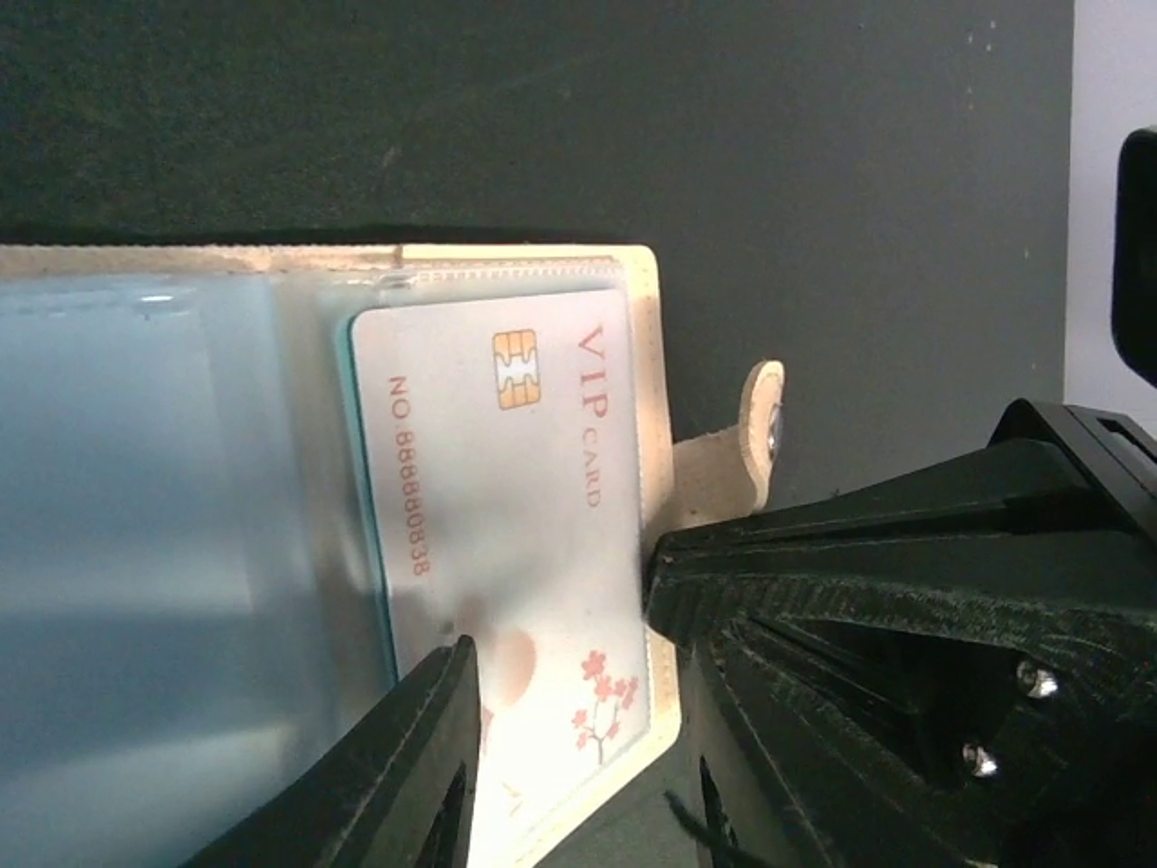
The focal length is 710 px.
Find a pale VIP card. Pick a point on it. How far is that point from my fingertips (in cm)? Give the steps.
Where the fingertips would meet: pixel (584, 685), depth: about 9.6 cm
Pale VIP card: pixel (496, 402), depth: about 10.7 cm
Ahead = object depth - fingertip depth = 10.7 - 9.6 = 1.1 cm
Right of the fingertips: about -1.3 cm
Down from the fingertips: about -3.9 cm
Total distance = sqrt(ahead^2 + right^2 + down^2) = sqrt(1.1^2 + (-1.3)^2 + (-3.9)^2) = 4.3 cm
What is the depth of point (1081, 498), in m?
0.12
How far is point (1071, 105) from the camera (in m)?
0.46
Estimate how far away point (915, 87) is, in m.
0.25
